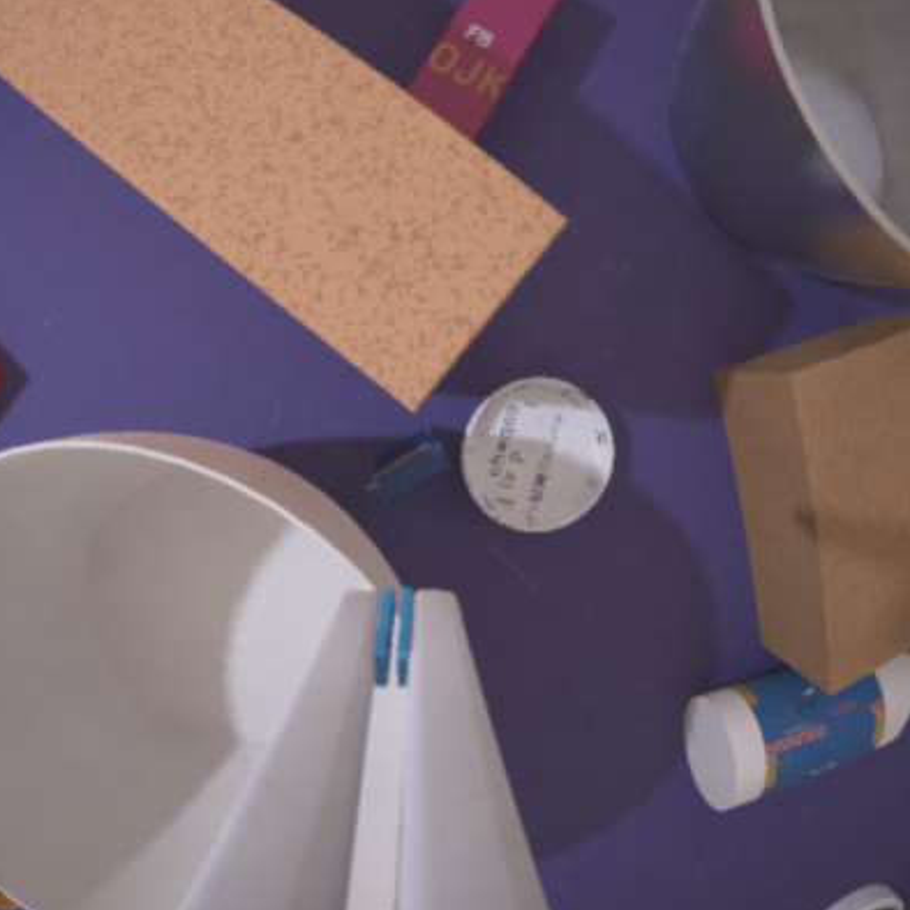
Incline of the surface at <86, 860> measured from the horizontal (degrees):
85
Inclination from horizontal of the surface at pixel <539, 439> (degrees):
0
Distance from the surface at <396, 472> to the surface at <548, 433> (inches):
3.2
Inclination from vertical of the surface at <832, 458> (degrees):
90
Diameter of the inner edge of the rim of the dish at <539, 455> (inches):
2.3
